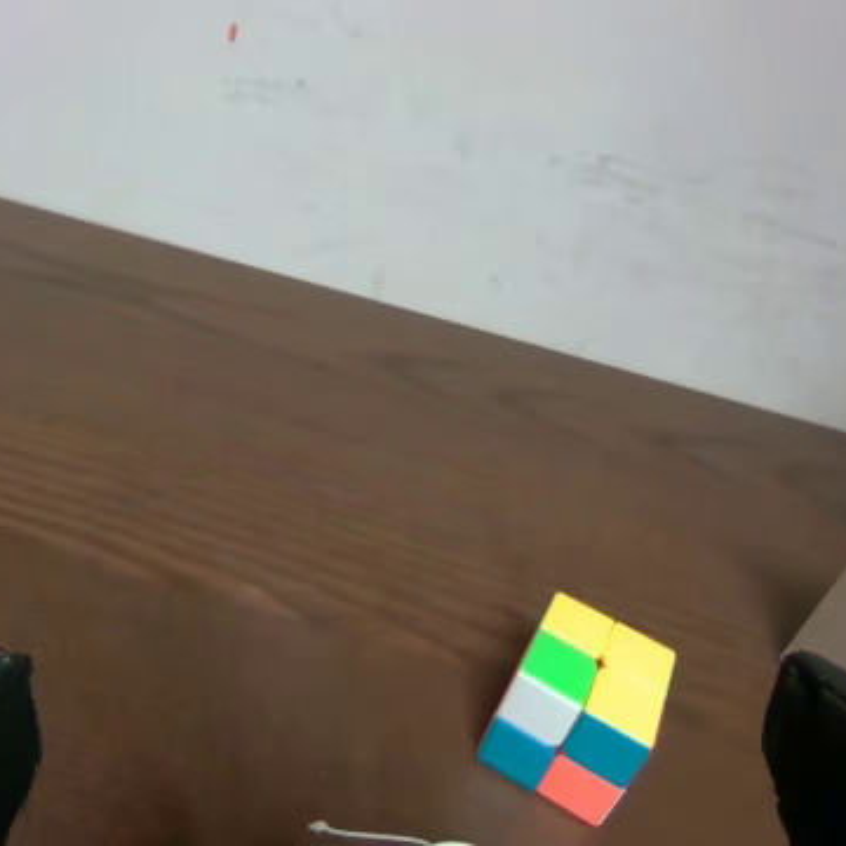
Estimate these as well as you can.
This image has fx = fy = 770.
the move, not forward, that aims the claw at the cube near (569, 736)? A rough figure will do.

6 centimeters right, 14 centimeters down.

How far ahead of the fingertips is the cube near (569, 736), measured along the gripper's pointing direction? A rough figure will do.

Approximately 12 centimeters.

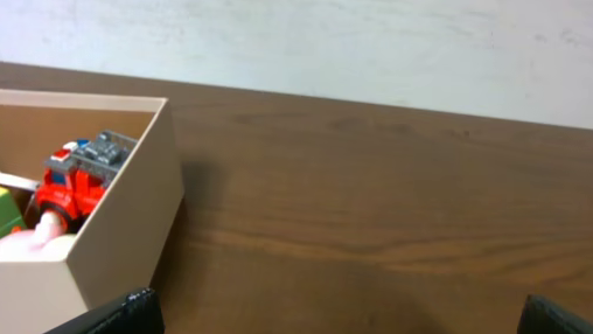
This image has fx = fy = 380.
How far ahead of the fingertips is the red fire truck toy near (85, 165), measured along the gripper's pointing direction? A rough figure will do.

Approximately 19 centimeters.

